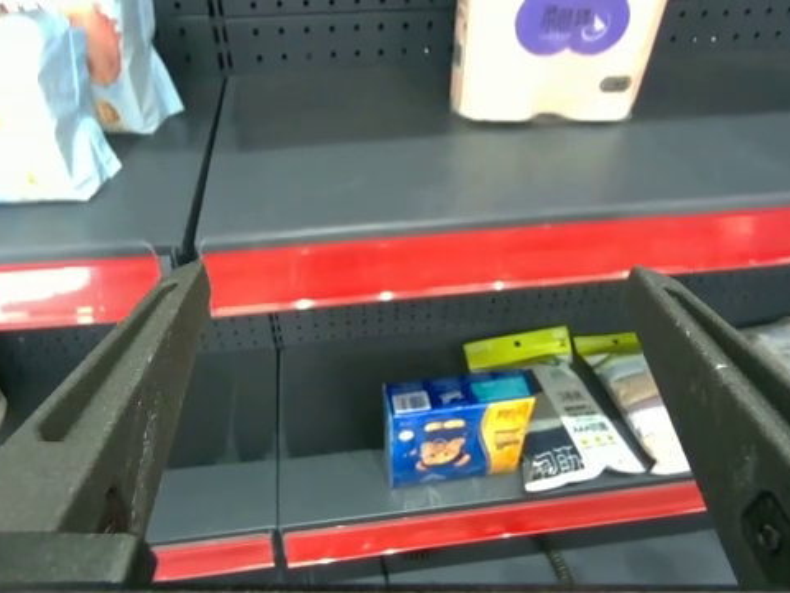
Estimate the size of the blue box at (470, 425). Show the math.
True span ≈ 16.4 cm
Opposite edges: (385, 436), (529, 418)
Span in the image = √((529 - 385)² + (436 - 418)²) = 145 px
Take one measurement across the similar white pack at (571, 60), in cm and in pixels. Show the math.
True span ≈ 15.6 cm
Opposite edges: (455, 60), (647, 60)
Span in the image = 647 - 455 = 192 px
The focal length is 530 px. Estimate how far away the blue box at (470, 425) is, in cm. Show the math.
Distance = focal length · true span / span in the image = 530 · 16.4 / 145 = 59.9 cm
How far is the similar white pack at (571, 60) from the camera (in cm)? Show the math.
Distance = focal length · true span / span in the image = 530 · 15.6 / 192 = 43.1 cm
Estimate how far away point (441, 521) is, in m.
0.636
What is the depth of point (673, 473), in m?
0.663
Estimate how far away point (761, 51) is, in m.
0.594
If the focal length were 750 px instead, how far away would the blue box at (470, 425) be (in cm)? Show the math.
Distance = focal length · true span / span in the image = 750 · 16.4 / 145 = 84.8 cm
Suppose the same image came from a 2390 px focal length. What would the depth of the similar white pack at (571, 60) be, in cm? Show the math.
Distance = focal length · true span / span in the image = 2390 · 15.6 / 192 = 194.2 cm
